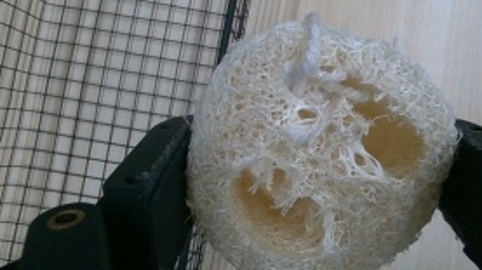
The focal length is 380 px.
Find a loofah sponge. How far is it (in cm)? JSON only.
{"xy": [322, 169], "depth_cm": 7.8}
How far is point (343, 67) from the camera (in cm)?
7.8
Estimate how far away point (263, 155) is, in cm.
7.7
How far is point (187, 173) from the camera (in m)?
0.085
